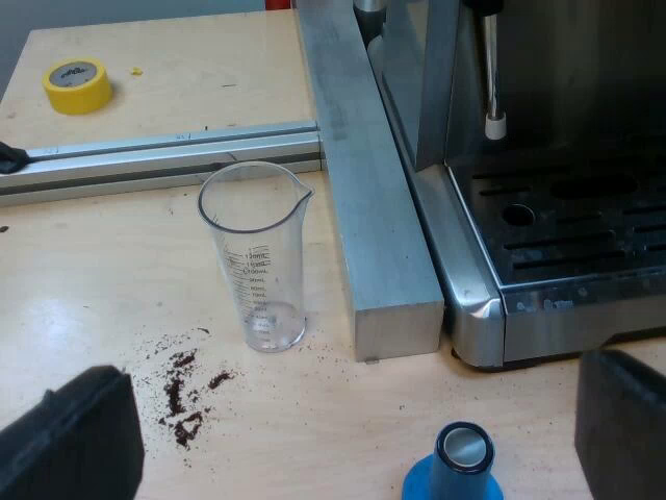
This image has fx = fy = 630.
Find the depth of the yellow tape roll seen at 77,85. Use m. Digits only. 0.568
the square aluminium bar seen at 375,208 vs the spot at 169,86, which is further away spot at 169,86
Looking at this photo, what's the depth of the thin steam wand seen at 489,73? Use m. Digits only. 0.375
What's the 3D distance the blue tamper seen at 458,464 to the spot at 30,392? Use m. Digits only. 0.263
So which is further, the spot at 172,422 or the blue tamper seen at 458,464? spot at 172,422
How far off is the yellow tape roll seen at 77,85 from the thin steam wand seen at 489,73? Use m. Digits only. 0.379
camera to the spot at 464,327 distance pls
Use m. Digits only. 0.354
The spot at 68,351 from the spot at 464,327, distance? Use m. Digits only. 0.248
